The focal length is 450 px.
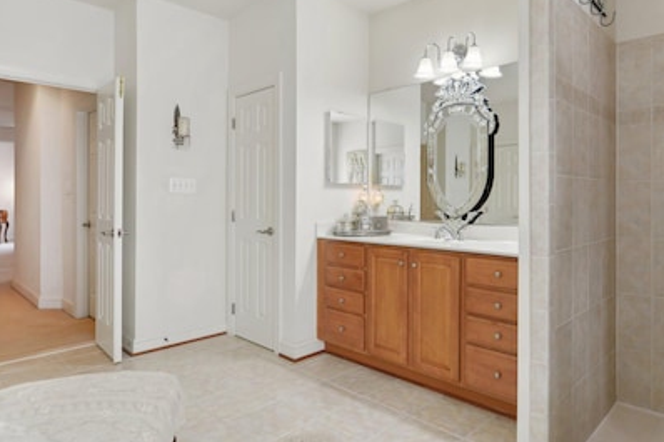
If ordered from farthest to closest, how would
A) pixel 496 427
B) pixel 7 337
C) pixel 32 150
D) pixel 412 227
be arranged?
pixel 32 150
pixel 7 337
pixel 412 227
pixel 496 427

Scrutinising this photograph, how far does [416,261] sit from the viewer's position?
269 centimetres

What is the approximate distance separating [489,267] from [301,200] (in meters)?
1.50

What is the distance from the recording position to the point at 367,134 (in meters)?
3.61

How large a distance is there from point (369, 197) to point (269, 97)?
1.11 metres

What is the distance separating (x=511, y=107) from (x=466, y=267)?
1065 mm

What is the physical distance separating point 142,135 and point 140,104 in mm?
237

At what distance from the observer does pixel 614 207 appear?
229cm

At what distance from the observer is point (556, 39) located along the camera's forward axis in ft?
5.41

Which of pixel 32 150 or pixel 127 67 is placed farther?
pixel 32 150

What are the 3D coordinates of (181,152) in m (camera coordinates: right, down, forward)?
(-1.19, -0.56, 3.76)

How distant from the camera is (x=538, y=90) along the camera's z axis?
5.40 feet

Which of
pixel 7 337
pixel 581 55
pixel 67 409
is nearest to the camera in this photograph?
pixel 67 409

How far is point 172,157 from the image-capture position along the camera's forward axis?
372 cm

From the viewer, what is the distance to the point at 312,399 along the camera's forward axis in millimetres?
2683

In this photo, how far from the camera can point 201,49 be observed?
151 inches

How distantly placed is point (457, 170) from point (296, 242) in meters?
1.26

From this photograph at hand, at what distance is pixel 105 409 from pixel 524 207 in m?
1.64

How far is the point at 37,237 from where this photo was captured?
5224 mm

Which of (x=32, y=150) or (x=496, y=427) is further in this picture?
(x=32, y=150)

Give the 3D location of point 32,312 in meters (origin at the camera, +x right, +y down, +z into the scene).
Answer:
(-2.96, 0.90, 4.95)

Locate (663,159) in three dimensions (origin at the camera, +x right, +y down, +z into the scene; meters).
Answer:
(1.72, -0.32, 2.12)
